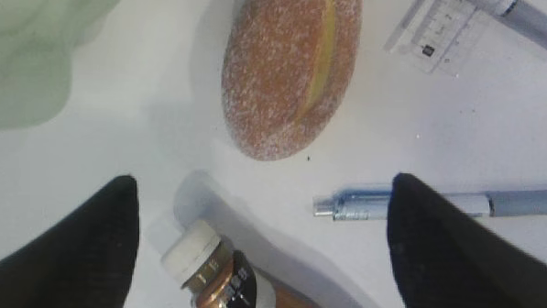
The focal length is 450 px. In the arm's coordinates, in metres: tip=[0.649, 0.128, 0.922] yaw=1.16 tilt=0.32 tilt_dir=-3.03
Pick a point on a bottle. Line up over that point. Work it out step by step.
Bottle: at (230, 290)
Where the gripper would land: (293, 135)
Gap right in the picture ≈ -0.032 m
Gap up in the picture ≈ -0.083 m
Picture right, in the arm's axes = (cos(yaw), sin(yaw)) = (cos(1.16), sin(1.16)) = (0.399, 0.917)
Picture up, in the arm's axes = (-sin(yaw), cos(yaw)) = (-0.917, 0.399)
Move = gap right × picture right + gap up × picture up = -0.032 × (0.399, 0.917) + (-0.083) × (-0.917, 0.399) = (0.063, -0.062) m
New position = tip + move = (0.649, 0.128) + (0.063, -0.062) = (0.712, 0.066) m
Distance to move = √(0.063² + (-0.062)²) = 0.088 m
Lined up already (within 0.02 m)? 0.088 ≥ 0.02, so no
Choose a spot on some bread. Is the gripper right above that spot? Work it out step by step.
Bread: at (289, 60)
Where the gripper would land: (293, 135)
Gap right in the picture ≈ -0.002 m
Gap up in the picture ≈ 0.036 m
Picture right, in the arm's axes = (cos(yaw), sin(yaw)) = (cos(1.16), sin(1.16)) = (0.399, 0.917)
Picture up, in the arm's axes = (-sin(yaw), cos(yaw)) = (-0.917, 0.399)
Move = gap right × picture right + gap up × picture up = -0.002 × (0.399, 0.917) + 0.036 × (-0.917, 0.399) = (-0.034, 0.013) m
New position = tip + move = (0.649, 0.128) + (-0.034, 0.013) = (0.615, 0.141) m
Distance to move = √((-0.034)² + 0.013²) = 0.036 m
Lined up (within 0.02 m)? 0.036 ≥ 0.02, so no
